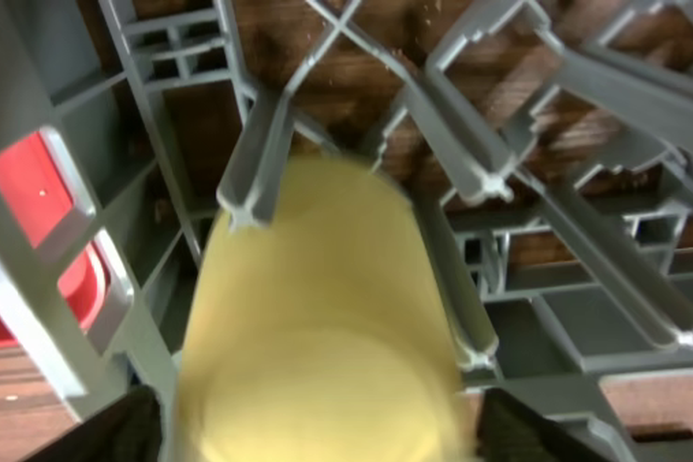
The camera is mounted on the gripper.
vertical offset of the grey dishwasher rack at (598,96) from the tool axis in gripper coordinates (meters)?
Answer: Move 0.057m up.
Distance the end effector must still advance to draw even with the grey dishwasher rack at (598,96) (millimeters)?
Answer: Still 67mm.
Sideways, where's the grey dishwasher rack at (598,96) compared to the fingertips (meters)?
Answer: About 0.083m to the right, I think.
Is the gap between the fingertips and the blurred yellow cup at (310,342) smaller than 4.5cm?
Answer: Yes
